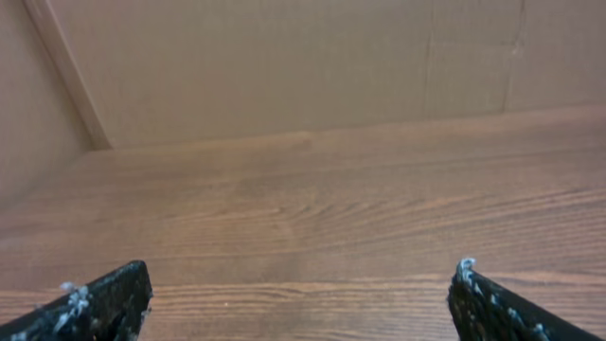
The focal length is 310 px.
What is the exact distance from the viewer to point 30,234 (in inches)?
17.21

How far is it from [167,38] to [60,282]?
0.433 metres

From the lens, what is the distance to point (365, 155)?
0.503m

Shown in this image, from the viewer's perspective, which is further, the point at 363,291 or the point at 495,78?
the point at 495,78

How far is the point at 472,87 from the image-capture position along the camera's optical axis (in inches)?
22.27

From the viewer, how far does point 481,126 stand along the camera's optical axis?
0.539 metres

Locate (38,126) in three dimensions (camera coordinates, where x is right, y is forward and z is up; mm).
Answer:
(-522, 598, 87)

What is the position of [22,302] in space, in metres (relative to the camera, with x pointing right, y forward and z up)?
(-0.302, 0.328, -0.141)

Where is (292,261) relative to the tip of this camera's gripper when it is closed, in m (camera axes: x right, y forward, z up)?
(-0.012, 0.231, -0.063)

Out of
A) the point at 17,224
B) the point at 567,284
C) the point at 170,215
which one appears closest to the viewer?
the point at 567,284

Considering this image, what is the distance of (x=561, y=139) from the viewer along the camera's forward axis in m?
0.465

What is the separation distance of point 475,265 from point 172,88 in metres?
0.589

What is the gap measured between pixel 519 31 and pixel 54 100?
0.901m

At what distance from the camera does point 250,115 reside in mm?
624

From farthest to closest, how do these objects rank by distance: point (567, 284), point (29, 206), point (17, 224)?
point (29, 206)
point (17, 224)
point (567, 284)

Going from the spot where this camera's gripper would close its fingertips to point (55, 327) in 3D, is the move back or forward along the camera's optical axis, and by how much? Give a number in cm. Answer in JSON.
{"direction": "back", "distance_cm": 3.5}

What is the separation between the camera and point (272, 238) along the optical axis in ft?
1.185

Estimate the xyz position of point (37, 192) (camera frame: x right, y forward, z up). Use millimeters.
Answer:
(-481, 549, -39)

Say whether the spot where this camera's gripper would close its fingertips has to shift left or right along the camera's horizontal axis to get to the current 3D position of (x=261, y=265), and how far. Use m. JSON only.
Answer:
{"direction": "left", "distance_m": 0.044}

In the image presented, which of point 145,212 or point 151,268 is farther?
point 145,212

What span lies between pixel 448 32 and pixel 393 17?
99 mm

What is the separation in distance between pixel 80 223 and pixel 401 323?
0.453 metres

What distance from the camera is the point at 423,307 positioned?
26.1 cm

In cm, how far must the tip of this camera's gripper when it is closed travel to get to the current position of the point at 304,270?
22.8

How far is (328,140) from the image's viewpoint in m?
0.573

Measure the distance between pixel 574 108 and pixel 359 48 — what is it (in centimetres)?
40.6
